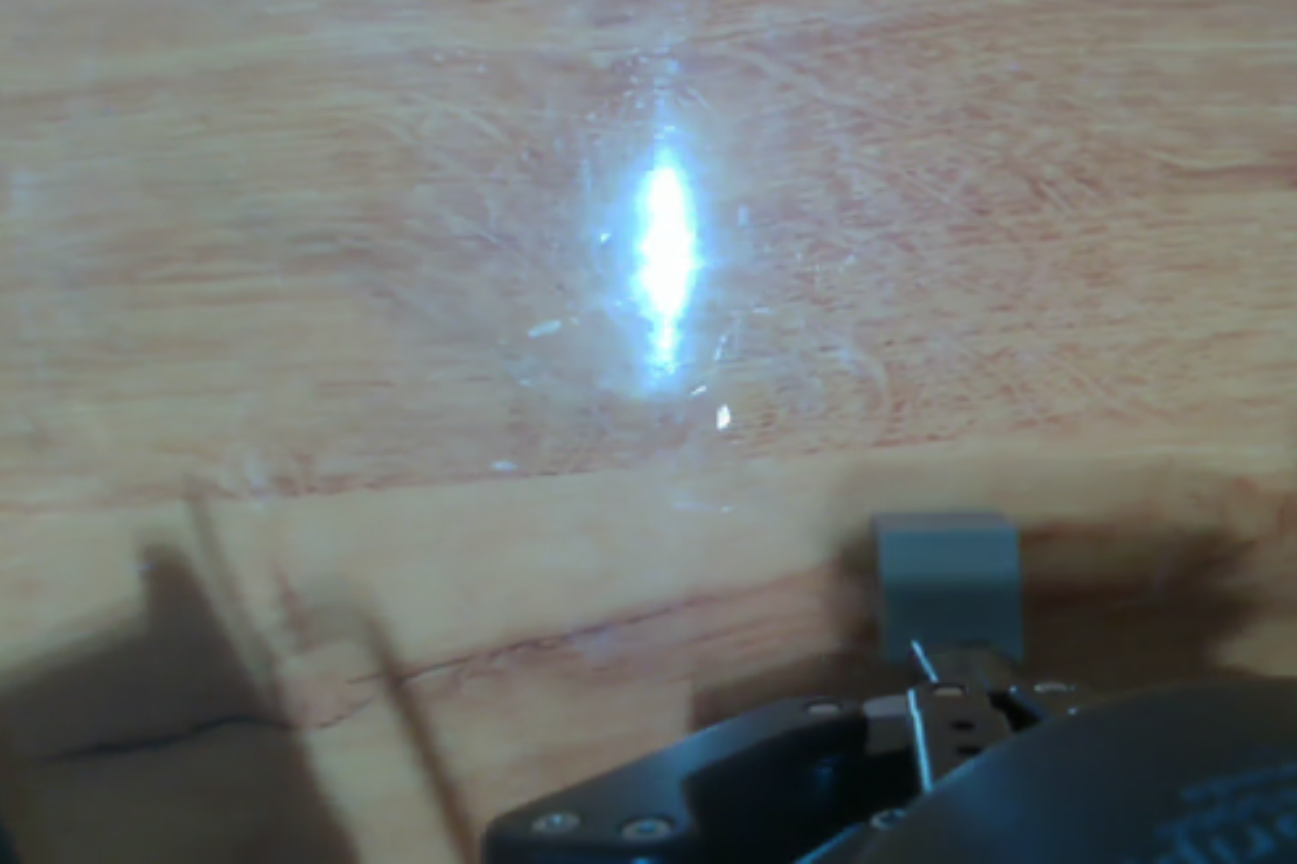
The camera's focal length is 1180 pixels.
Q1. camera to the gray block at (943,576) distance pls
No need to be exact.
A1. 26 cm

